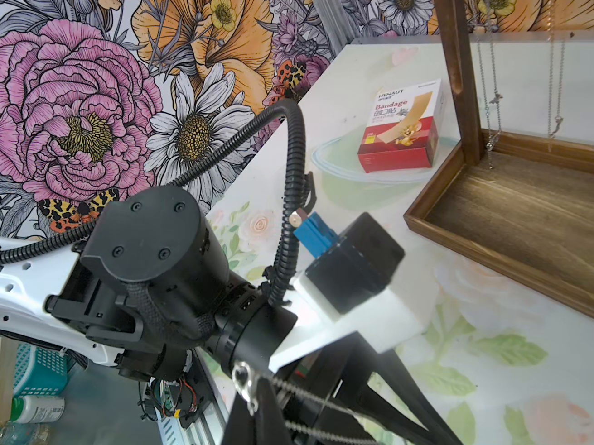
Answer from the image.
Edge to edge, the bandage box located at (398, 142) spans 4.1 inches.
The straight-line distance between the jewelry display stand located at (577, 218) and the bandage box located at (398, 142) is 8.5 inches.
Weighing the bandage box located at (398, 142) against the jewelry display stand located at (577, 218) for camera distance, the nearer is the jewelry display stand.
